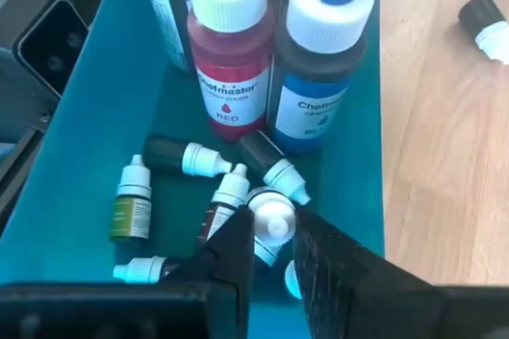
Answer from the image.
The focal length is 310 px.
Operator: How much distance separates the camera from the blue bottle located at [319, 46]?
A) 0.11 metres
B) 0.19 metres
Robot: A
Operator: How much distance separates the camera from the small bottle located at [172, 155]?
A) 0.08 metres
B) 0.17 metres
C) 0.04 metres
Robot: B
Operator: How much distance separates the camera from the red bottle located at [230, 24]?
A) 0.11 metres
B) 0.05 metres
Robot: A
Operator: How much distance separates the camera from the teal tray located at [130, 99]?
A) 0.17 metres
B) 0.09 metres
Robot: A
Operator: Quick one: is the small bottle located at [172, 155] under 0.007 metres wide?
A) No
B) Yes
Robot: A
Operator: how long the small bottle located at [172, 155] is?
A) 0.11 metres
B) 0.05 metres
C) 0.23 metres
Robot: B
